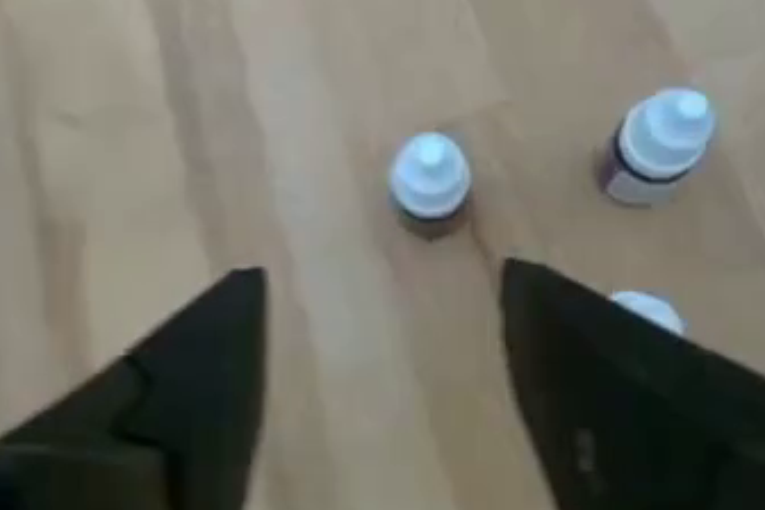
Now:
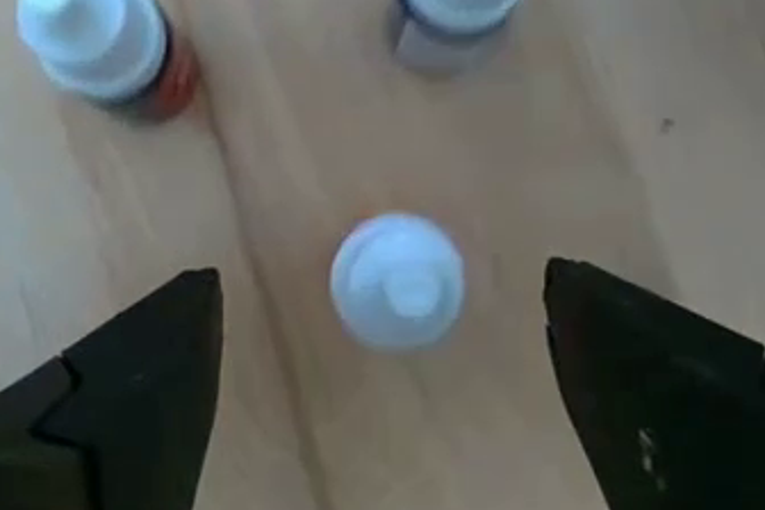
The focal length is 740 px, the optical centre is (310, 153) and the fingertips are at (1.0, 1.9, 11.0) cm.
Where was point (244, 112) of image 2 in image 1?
[499, 230]
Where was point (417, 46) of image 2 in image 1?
[625, 187]
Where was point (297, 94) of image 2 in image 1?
[536, 218]
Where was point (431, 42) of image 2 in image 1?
[637, 184]
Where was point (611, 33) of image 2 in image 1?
[760, 177]
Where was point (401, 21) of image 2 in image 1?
[613, 171]
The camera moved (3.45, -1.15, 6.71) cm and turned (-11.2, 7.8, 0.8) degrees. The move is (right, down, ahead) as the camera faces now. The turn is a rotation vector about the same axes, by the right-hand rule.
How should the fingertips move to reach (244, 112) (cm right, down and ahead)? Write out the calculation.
Same point in image 1: (499, 230)
Lens distortion: small
Corrected for the turn = (499, 230) rotated by (11.2, -7.8, -0.8) degrees = (394, 83)
Parallax in x = 394 - 244 = 150 px
Pixels from centre = 394 - 310 = 84 px
Depth = (focal length * move right - pixels from centre * move ahead) / parallax = (740 * 3.45 - 84 * 6.71) / 150 = (2553 - 563.64) / 150 = 1989.36 / 150 = 13.3 cm
Right of the camera = (x - centre x) * depth / focal length = (244 - 310) * 13.3 / 740 = -1.2 cm
Down from the camera = (y - centre y) * depth / focal length = (112 - 153) * 13.3 / 740 = -0.7 cm
Offset = (right, down, depth) - fingertips = (-1.2, -0.7, 13.3) - (1.0, 1.9, 11.0) = (-2.2, -2.6, 2.3) cm
If I closed now, would that point be between the fingertips? no
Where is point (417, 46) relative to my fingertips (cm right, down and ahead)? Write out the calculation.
Same point in image 1: (625, 187)
Lens distortion: small
Corrected for the turn = (625, 187) rotated by (11.2, -7.8, -0.8) degrees = (514, 39)
Parallax in x = 514 - 417 = 97 px
Pixels from centre = 514 - 310 = 204 px
Depth = (focal length * move right - pixels from centre * move ahead) / parallax = (740 * 3.45 - 204 * 6.71) / 97 = (2553 - 1368.84) / 97 = 1184.16 / 97 = 12.2 cm
Right of the camera = (x - centre x) * depth / focal length = (417 - 310) * 12.2 / 740 = 1.8 cm
Down from the camera = (y - centre y) * depth / focal length = (46 - 153) * 12.2 / 740 = -1.8 cm
Offset = (right, down, depth) - fingertips = (1.8, -1.8, 12.2) - (1.0, 1.9, 11.0) = (0.8, -3.7, 1.2) cm
If I closed now, would that point be between the fingertips? no
